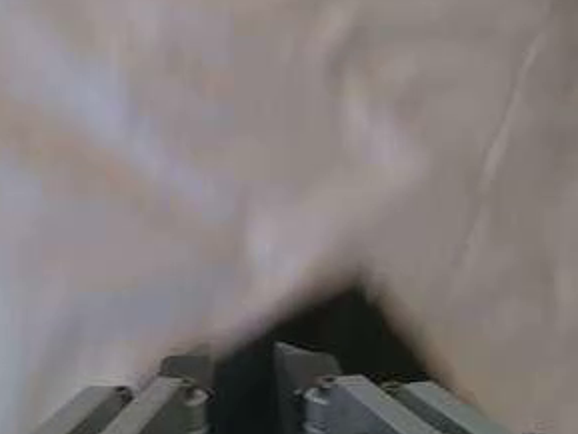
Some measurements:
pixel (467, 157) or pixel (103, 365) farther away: pixel (467, 157)
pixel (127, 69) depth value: 36.5 cm
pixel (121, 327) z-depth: 28.9 cm
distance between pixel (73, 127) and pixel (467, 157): 31.9 cm
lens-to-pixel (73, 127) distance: 32.2 cm
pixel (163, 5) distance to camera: 41.1 cm
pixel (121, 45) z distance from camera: 37.1 cm
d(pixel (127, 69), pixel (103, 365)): 15.2 cm
